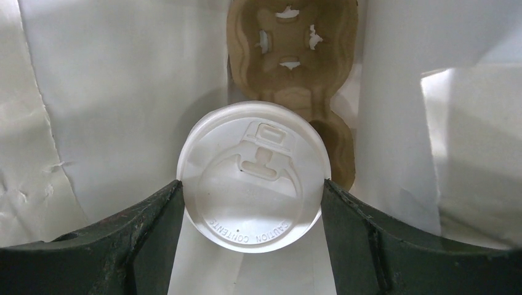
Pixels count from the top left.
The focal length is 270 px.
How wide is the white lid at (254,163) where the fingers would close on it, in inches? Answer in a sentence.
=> I'd estimate 3.0 inches.
